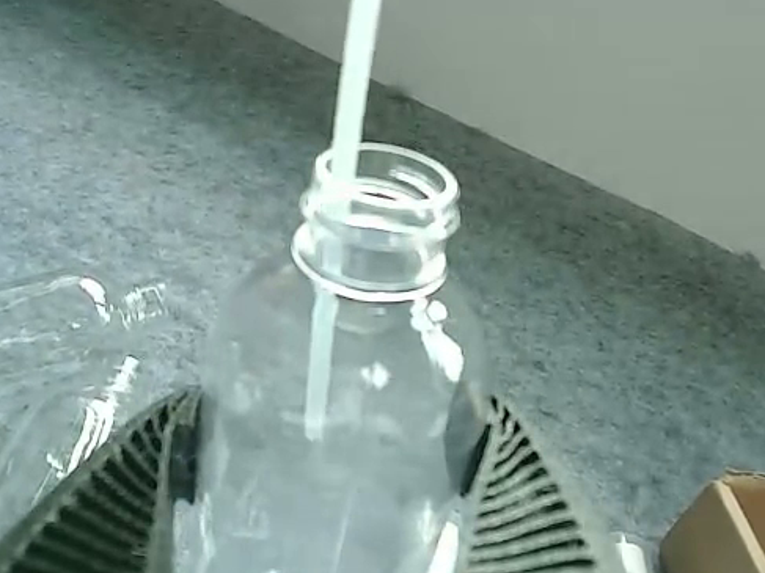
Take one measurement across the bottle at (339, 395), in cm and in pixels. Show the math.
Real size ≈ 4.5 cm
Edge pixels: (208, 389), (479, 402)
Size in pixels = sqrt((479 - 208)^2 + (402 - 389)^2) = 271 px
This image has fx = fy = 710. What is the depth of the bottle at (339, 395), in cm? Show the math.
Distance = focal length * real size / size in pixels = 710 * 4.5 / 271 = 11.8 cm
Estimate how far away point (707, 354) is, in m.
0.35
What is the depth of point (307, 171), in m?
0.40
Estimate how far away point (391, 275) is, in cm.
10.4
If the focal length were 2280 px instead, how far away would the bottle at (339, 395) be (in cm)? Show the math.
Distance = focal length * real size / size in pixels = 2280 * 4.5 / 271 = 37.9 cm
